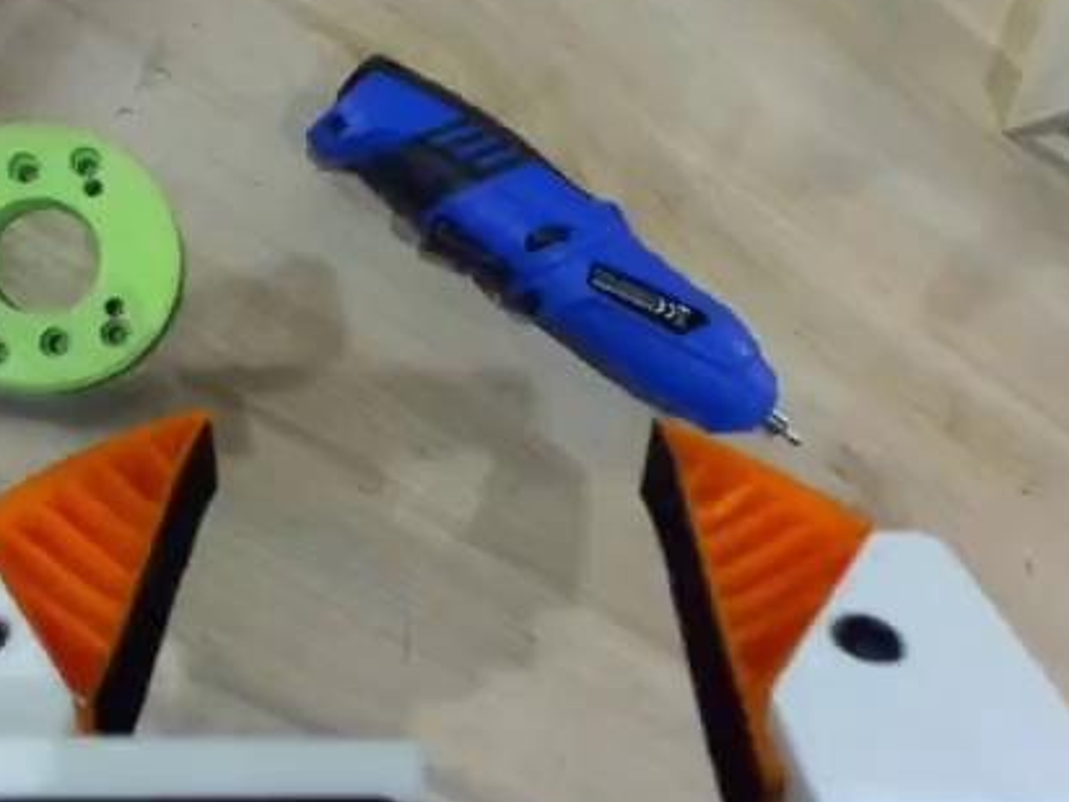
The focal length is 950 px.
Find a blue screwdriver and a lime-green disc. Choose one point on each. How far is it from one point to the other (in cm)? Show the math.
Blue screwdriver: at (507, 219), depth ≈ 32.8 cm
Lime-green disc: at (27, 167), depth ≈ 31.1 cm
Difference across the image ≈ 15.9 cm
Depth difference = 32.8 - 31.1 = 1.7 cm
Straight-line distance = sqrt(difference across the image^2 + depth difference^2) = sqrt(15.9^2 + 1.7^2) = 16.0 cm
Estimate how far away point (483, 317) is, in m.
0.368
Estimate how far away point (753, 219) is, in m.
0.401
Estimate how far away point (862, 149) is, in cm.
41.6
